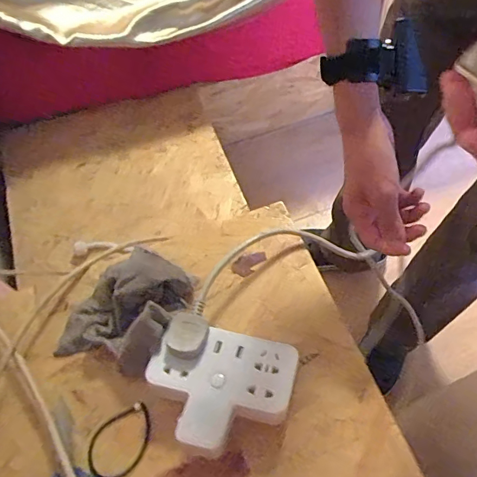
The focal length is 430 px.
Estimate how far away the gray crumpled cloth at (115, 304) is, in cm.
45.1
